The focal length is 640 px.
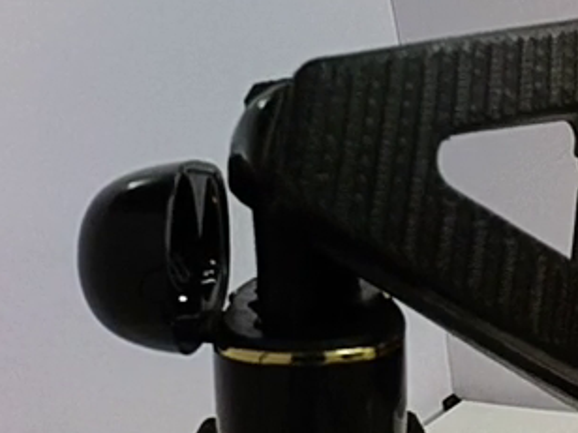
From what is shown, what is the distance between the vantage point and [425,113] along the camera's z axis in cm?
6.1

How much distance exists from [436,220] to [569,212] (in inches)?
33.23

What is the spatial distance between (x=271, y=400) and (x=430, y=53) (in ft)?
0.127

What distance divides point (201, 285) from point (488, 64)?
3.8 centimetres

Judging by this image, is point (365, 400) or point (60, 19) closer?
point (365, 400)

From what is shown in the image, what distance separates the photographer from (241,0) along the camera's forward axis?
2.517 ft

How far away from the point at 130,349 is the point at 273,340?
0.622m

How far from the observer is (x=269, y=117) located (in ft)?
0.211

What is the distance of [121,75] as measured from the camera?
0.655 meters

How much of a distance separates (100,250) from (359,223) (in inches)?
1.04

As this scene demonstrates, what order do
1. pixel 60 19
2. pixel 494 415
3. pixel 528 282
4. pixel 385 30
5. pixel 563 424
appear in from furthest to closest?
pixel 385 30 → pixel 494 415 → pixel 563 424 → pixel 60 19 → pixel 528 282

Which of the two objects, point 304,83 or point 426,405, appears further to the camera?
point 426,405

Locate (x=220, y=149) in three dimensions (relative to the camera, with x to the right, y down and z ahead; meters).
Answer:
(-0.080, -0.078, 0.740)

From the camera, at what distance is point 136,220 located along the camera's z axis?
2.52 inches

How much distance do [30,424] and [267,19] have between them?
558 mm

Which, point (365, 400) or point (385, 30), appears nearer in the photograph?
point (365, 400)

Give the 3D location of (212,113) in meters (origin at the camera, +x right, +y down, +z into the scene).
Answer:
(-0.089, -0.119, 0.734)

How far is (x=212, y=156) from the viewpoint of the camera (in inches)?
28.81

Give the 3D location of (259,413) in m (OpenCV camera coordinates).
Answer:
(-0.003, 0.021, 0.066)

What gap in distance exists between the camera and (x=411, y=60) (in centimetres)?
6.1

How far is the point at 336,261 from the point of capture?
6.8 centimetres

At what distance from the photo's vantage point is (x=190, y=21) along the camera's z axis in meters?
0.716

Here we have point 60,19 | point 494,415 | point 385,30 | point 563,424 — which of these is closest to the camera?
point 60,19
